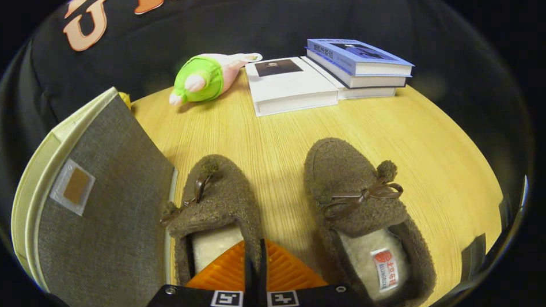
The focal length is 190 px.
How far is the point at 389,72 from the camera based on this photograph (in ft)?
0.969

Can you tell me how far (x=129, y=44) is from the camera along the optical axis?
1.348ft

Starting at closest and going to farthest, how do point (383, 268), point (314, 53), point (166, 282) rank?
point (383, 268) < point (166, 282) < point (314, 53)

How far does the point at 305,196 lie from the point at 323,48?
386 mm

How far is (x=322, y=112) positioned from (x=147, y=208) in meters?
0.320

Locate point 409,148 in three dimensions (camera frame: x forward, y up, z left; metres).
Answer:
(0.245, 0.013, -0.219)

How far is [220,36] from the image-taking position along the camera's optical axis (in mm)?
506

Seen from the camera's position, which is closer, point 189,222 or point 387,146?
point 189,222

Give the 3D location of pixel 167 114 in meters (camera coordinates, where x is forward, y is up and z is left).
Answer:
(0.401, 0.112, 0.254)

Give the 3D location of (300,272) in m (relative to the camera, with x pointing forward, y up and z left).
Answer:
(0.089, -0.078, -0.018)

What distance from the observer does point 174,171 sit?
0.814 feet

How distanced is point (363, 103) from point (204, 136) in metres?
0.315

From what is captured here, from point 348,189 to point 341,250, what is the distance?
0.180ft

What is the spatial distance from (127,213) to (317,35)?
0.767m

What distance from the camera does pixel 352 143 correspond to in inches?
10.49

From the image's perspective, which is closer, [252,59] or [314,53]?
[252,59]

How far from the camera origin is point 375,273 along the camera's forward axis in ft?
0.328

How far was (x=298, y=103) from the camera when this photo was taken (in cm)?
33.3

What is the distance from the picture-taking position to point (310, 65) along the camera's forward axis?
44.0 cm

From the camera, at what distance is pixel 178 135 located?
0.332m

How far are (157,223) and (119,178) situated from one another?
0.076m

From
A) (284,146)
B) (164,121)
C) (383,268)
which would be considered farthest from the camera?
(164,121)

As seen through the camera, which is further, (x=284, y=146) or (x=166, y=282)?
(x=284, y=146)
